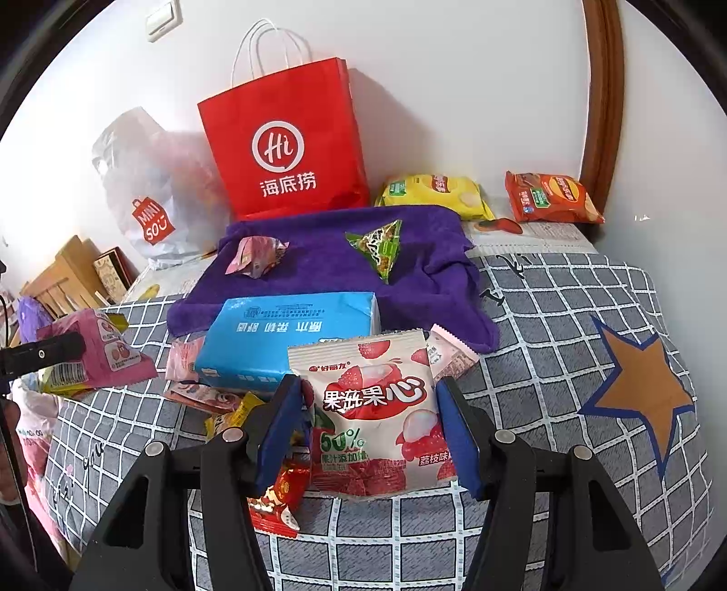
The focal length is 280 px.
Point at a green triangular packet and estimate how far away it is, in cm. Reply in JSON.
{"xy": [380, 246], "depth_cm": 31.3}
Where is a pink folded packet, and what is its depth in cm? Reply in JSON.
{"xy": [255, 259], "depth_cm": 33.3}
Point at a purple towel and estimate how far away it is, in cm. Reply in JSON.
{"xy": [327, 268], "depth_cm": 35.9}
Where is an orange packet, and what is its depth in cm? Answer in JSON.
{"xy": [550, 198], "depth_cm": 38.7}
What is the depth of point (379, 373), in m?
0.12
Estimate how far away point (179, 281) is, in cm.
40.9
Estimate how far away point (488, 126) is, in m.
0.39
